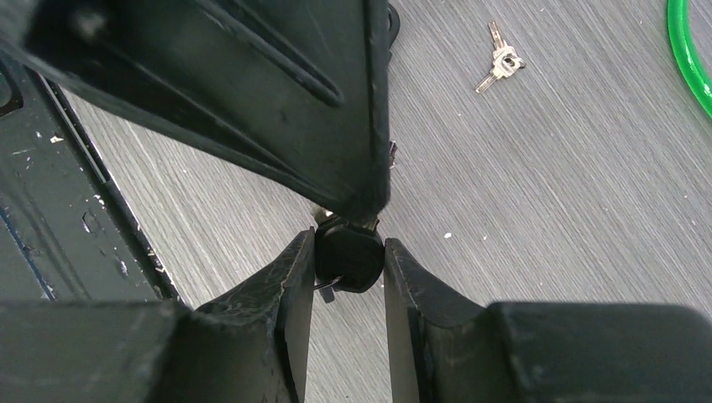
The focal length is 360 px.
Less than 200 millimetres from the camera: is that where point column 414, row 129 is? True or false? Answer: False
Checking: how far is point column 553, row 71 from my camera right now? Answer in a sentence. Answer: The depth is 300 millimetres.
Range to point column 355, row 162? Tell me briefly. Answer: Looks like 91 millimetres.
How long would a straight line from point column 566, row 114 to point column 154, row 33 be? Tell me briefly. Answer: approx 313 millimetres
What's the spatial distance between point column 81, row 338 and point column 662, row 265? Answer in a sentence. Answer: The distance is about 374 millimetres.
